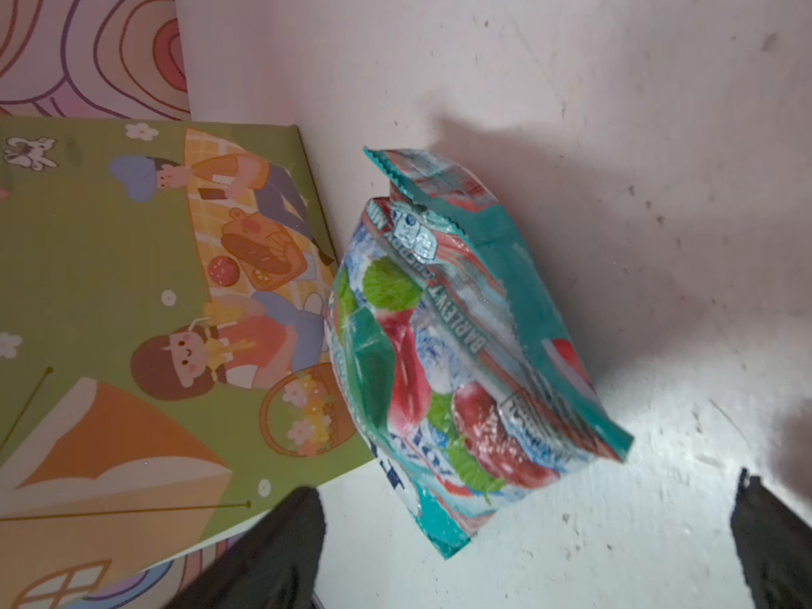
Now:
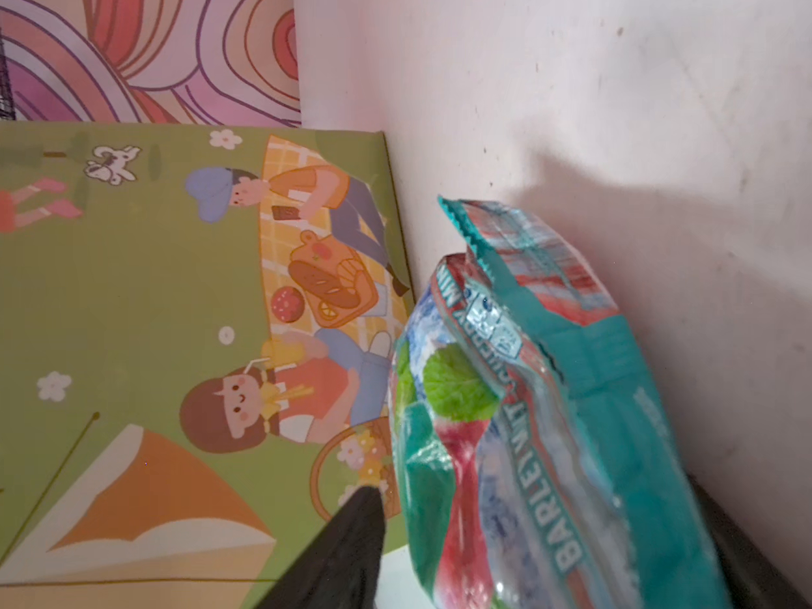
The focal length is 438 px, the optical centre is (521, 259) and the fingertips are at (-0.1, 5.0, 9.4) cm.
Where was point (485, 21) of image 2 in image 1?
[389, 22]
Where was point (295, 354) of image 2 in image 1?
[235, 313]
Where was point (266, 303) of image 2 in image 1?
[203, 270]
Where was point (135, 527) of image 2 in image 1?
[98, 467]
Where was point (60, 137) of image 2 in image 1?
out of view
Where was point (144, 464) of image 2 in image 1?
[100, 411]
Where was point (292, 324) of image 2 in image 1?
[230, 287]
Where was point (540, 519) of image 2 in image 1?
[459, 333]
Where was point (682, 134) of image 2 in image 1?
[528, 87]
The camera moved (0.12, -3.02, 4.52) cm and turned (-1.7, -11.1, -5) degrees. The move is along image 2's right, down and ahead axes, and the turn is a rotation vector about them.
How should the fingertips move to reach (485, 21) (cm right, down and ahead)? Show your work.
In image 1: (389, 22)
Lens distortion: small, but non-square pixels can throw off triangulation
Estimated depth ≈ 15.1 cm
Right of the camera ≈ -1.2 cm
Down from the camera ≈ -7.7 cm
Offset = (right, down, depth) - fingertips = (-1.2, -7.7, 15.1) - (-0.1, 5.0, 9.4) = (-1.1, -12.7, 5.7) cm
Between the fingers? no
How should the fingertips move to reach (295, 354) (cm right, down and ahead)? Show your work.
In image 1: (235, 313)
Lens distortion: small
Corrected for the turn = (235, 313) rotated by (1.7, 11.1, 5) degrees = (341, 276)
Parallax in y = 276 - 354 = -78 px
Pixels from centre = 276 - 259 = 17 px
Depth = (focal length * move down - pixels from centre * move ahead) / parallax = (438 * (-3.02) - 17 * 4.52) / (-78) = (-1322.76 - 76.84) / (-78) = -1399.6 / (-78) = 17.9 cm
Right of the camera ≈ -9.2 cm
Down from the camera ≈ 3.6 cm
Offset = (right, down, depth) - fingertips = (-9.2, 3.6, 17.9) - (-0.1, 5.0, 9.4) = (-9.1, -1.4, 8.5) cm
Between the fingers? no
